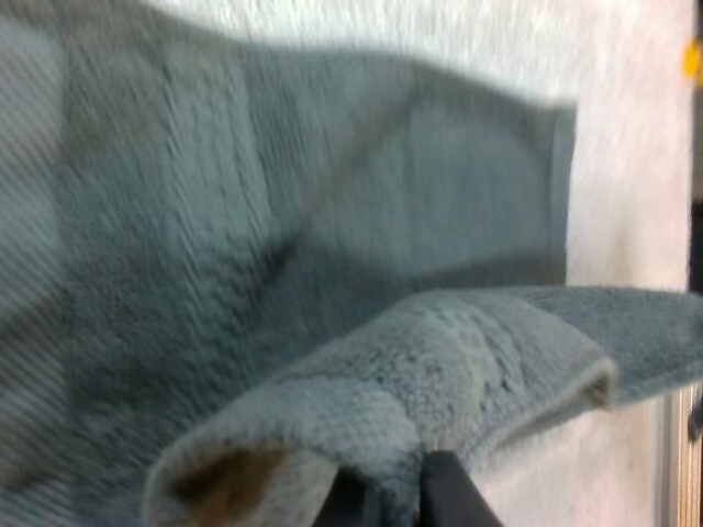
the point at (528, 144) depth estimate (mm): 311
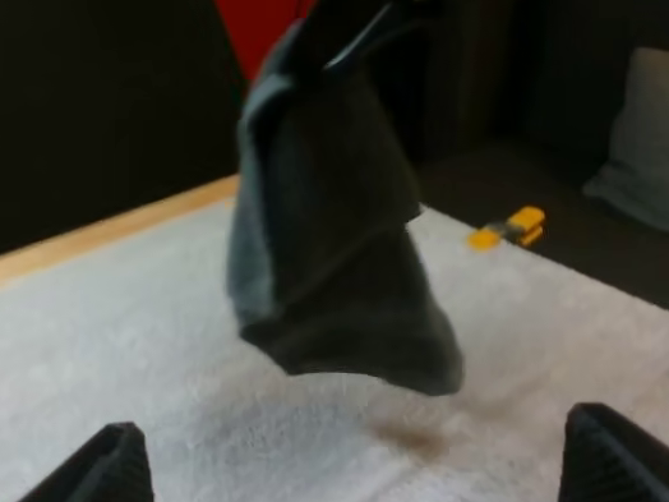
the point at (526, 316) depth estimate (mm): 728
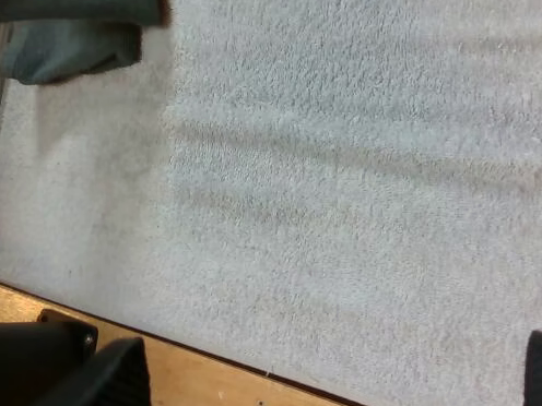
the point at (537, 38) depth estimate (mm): 322
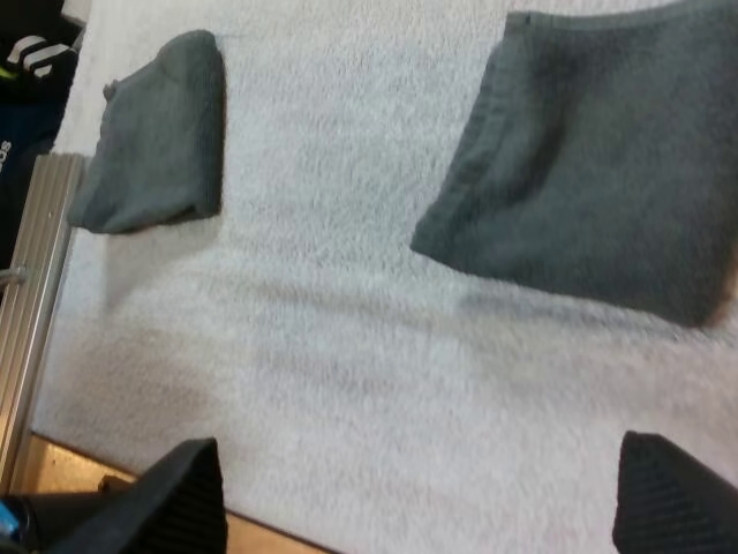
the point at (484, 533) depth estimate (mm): 350
